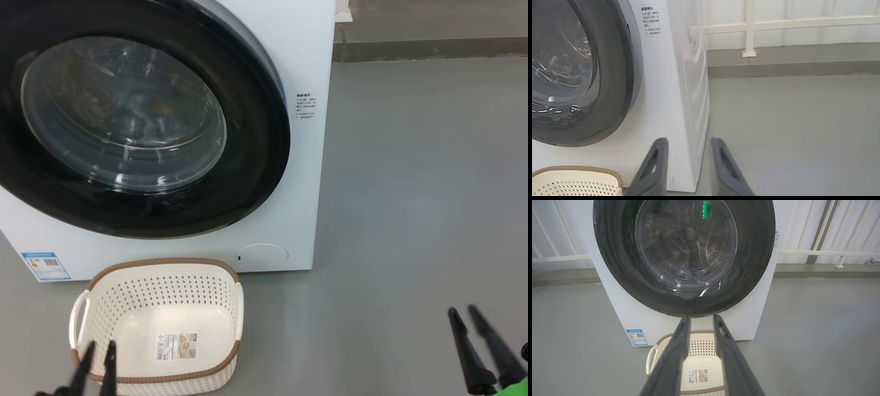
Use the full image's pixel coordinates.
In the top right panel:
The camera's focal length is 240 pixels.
Work out how far the low kerb at pixel (831, 60) is from the spot at pixel (535, 65). Tell me briefly.
Answer: Estimated: 1169 mm.
am i right that the low kerb at pixel (831, 60) is further from camera than the spot at pixel (618, 25)
Yes or no?
Answer: Yes
how much further is the spot at pixel (861, 37) than the spot at pixel (535, 65) from the cam
Tell me briefly.
Answer: 751 mm more distance.
Is the white railing at pixel (831, 22) less than 3000 mm away from where the picture was taken? Yes or no?
Answer: Yes
With the spot at pixel (580, 50) as zero, what's the depth of the spot at pixel (806, 19)? Answer in a sentence.
Answer: I'd say 705 mm.
How far is the spot at pixel (844, 187) from me, looking through this camera? Answer in a sentence.
Answer: The depth is 631 mm.
I'm wondering how far the spot at pixel (806, 19) is from the white railing at pixel (831, 22). Answer in a sentence.
Answer: It comes to 108 mm.
